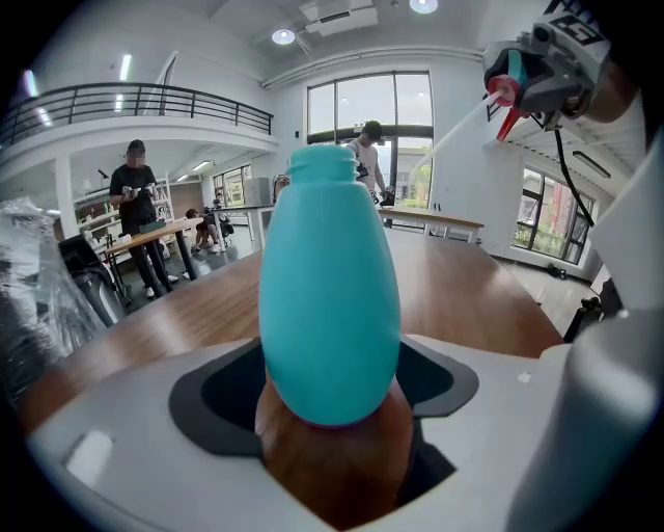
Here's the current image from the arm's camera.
[request] Is it more than 3 cm from the camera to the teal egg-shaped spray bottle at (329, 302)? Answer yes or no.
[reply] yes
[request] Work out how far the surface at (359, 156) is from the surface at (392, 127). Tell me briefly.
[reply] 306.8 cm or so.
[request] Roughly how far is the surface at (267, 258) from the teal egg-shaped spray bottle at (329, 302) in the actual scene? Tell me briefly.
[reply] Looks like 4.3 cm.
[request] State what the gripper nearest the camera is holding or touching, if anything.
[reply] The gripper appears to be around a rounded bottle with an open, threaded neck.
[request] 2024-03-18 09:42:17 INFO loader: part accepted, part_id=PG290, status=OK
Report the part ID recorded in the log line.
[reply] The part ID in the log line is PG290.
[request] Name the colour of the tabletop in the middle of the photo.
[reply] The tabletop is brown.
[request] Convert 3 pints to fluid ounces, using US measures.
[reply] 48 US fluid ounces
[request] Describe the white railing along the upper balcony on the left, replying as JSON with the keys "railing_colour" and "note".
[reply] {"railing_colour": "black", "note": "The balcony railing is black, not white."}
[request] distance the surface at (300, 284) and the surface at (269, 166)
Tell me briefly.
[reply] I get 568.4 cm.
